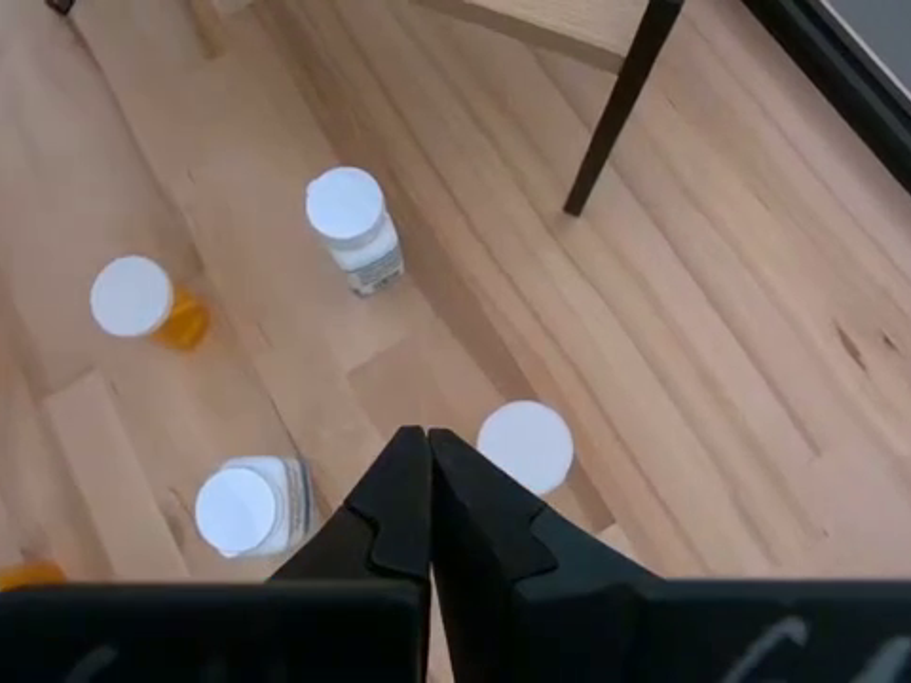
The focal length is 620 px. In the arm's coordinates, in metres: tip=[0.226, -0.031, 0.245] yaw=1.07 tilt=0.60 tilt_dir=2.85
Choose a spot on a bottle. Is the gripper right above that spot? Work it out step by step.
Bottle: pixel (346, 202)
Going straight down, the gripper lands at: (454, 475)
Error right in the picture ≈ -0.050 m
Error up in the picture ≈ 0.132 m
Picture right, in the arm's axes = (cos(yaw), sin(yaw)) = (cos(1.07), sin(1.07)) = (0.480, 0.877)
Picture up, in the arm's axes = (-sin(yaw), cos(yaw)) = (-0.877, 0.480)
Move = error right × picture right + error up × picture up = -0.050 × (0.480, 0.877) + 0.132 × (-0.877, 0.480) = (-0.140, 0.020) m
Target = tip + move = (0.226, -0.031) + (-0.140, 0.020) = (0.086, -0.011) m
Length of the move = √((-0.140)² + 0.020²) = 0.141 m
Lined up (within 0.02 m)? 0.141 ≥ 0.02, so no
